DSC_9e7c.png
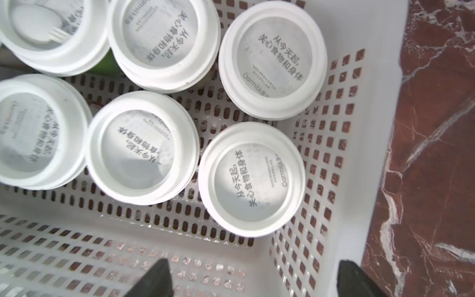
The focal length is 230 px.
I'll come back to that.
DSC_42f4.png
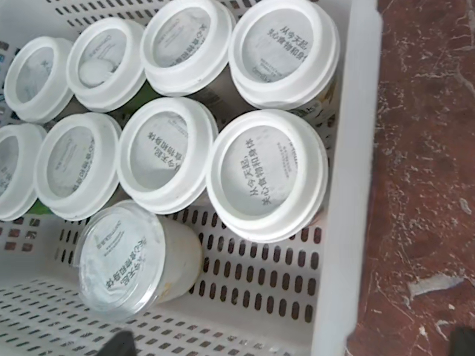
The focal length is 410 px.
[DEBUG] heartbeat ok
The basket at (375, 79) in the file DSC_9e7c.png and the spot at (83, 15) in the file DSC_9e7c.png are 0.18 m apart.
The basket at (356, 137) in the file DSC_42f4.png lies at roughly 0.19 m from the camera.
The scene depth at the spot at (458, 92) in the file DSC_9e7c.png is 0.22 m.
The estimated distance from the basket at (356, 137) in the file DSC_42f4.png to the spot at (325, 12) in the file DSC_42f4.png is 0.12 m.
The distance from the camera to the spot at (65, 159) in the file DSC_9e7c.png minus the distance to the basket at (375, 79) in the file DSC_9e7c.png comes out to 0.04 m.
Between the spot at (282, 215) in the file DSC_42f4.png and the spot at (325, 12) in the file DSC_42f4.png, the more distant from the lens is the spot at (325, 12) in the file DSC_42f4.png.
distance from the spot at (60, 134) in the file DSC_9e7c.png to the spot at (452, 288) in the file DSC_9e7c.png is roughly 0.37 m
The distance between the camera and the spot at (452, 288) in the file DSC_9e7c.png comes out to 0.23 m.
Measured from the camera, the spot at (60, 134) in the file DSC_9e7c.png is 0.16 m away.
